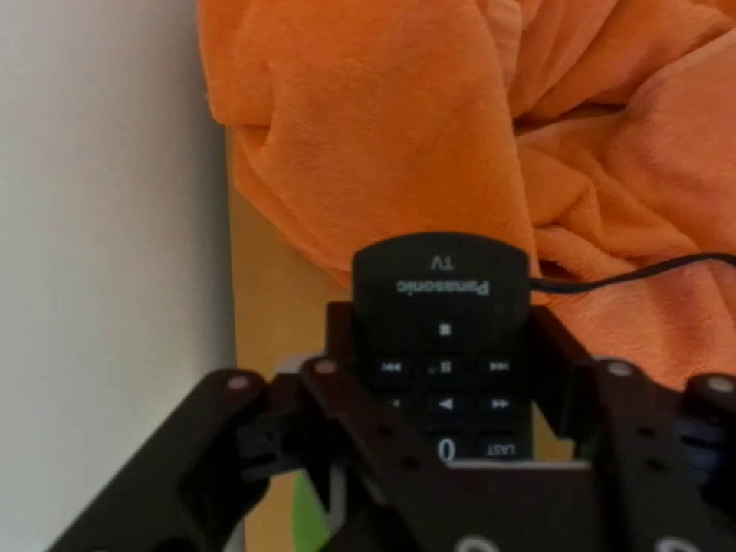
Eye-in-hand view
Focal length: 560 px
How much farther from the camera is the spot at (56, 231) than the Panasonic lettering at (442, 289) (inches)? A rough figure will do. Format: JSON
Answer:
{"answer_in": 6}
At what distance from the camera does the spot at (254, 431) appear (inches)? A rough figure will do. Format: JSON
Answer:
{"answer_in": 4}
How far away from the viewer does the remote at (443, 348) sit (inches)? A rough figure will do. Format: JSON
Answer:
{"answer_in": 6}
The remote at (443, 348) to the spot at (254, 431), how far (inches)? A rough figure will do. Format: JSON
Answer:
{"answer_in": 2}
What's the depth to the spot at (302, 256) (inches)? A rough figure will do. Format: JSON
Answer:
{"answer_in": 14}
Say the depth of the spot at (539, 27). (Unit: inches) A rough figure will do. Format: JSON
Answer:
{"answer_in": 10}
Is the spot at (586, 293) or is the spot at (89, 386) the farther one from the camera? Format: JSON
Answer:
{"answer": "spot at (89, 386)"}
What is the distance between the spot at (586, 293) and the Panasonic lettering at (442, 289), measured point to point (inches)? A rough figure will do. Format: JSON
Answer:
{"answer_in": 4}
